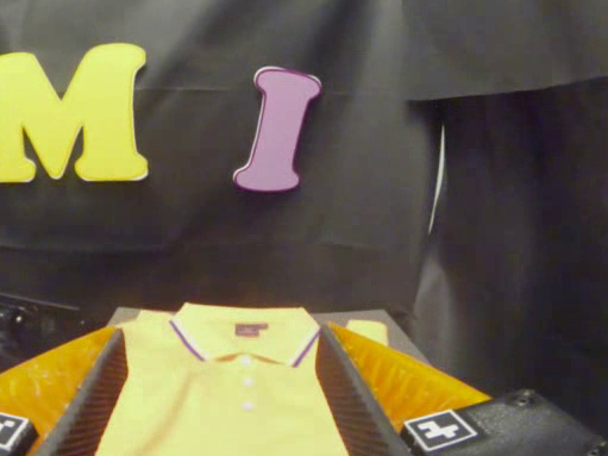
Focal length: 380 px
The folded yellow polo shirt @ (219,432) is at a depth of 0.254m.
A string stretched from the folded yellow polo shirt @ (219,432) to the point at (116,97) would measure 0.683m.
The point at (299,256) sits 0.874m from the camera.
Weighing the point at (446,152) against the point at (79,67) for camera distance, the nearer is the point at (79,67).
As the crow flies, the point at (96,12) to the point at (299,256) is 0.755m.
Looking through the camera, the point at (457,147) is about 0.746m away.
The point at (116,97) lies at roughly 0.639m from the camera.
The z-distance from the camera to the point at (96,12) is 0.569m.
